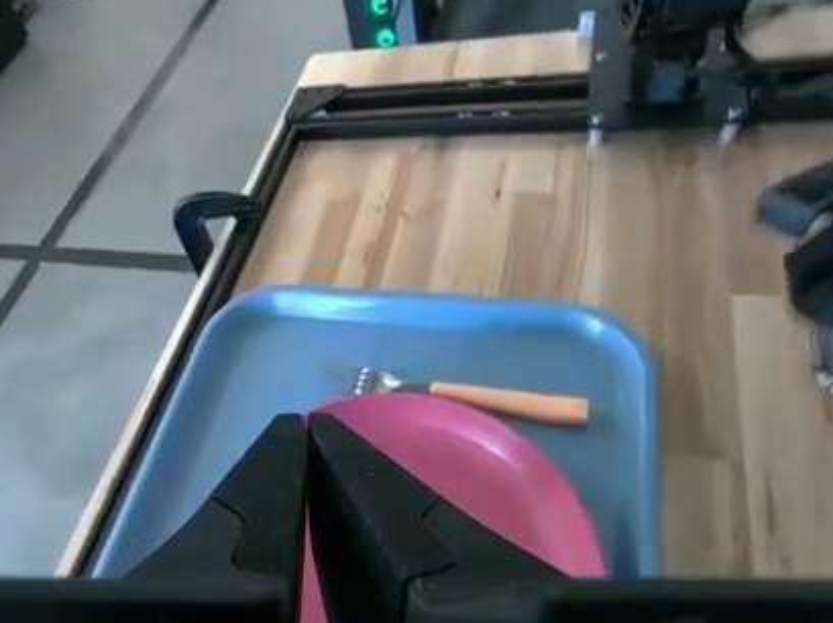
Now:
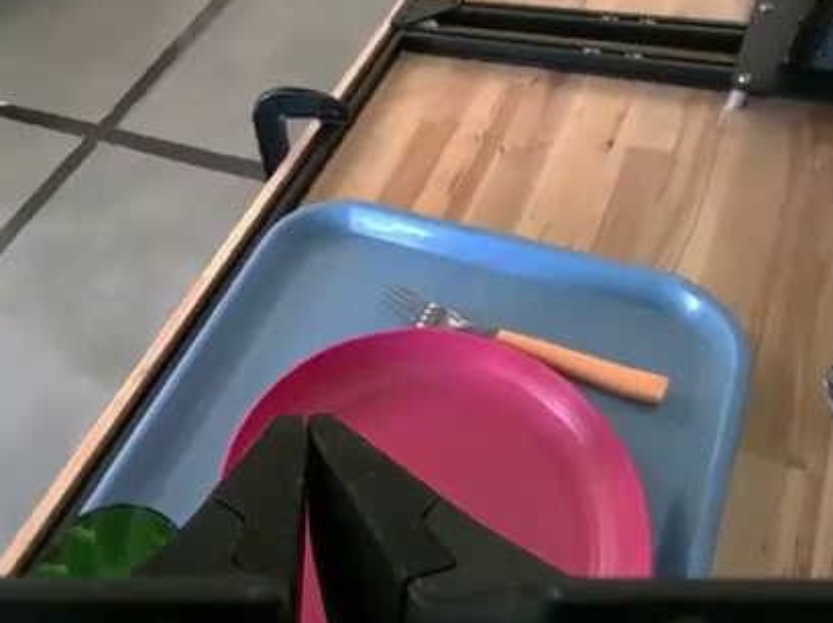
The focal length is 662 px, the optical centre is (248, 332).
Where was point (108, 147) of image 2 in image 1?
[51, 266]
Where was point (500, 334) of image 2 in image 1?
[432, 387]
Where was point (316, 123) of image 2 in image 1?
[232, 220]
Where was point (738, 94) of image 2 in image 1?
[596, 133]
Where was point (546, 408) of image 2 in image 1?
[485, 448]
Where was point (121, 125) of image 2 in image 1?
[60, 242]
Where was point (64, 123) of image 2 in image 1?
[5, 250]
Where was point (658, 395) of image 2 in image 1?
[584, 416]
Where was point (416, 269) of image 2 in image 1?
[346, 339]
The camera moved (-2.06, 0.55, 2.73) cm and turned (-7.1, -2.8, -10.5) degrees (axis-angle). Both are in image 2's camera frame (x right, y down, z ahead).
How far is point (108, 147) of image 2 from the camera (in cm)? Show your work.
Same point in image 1: (51, 266)
Lens distortion: small
With the camera's turn undone = (51, 266) rotated by (7.1, 2.8, 10.5) degrees = (104, 151)
Parallax in x = 104 - 108 = -4 px, too small to triangulate
Depth by eye ≈ 219.3 cm
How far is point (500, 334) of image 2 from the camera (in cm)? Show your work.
Same point in image 1: (432, 387)
Lens distortion: small
With the camera's turn undone = (432, 387) rotated by (7.1, 2.8, 10.5) degrees = (460, 341)
Parallax in x = 460 - 500 = -40 px
Pixels from centre = 460 - 248 = 212 px
Depth = (focal length × move right - pixels from centre × move ahead) / parallax = (662 × (-2.06) - 212 × 2.73) / (-40) = (-1363.72 - 578.76) / (-40) = -1942.48 / (-40) = 48.6 cm
